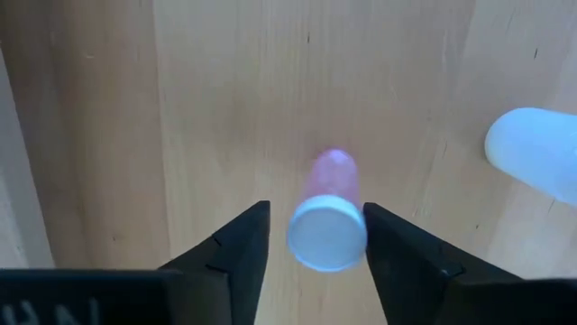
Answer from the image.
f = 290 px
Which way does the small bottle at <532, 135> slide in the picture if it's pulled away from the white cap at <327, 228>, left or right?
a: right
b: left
a
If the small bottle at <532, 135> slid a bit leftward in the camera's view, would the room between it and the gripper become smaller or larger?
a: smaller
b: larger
a
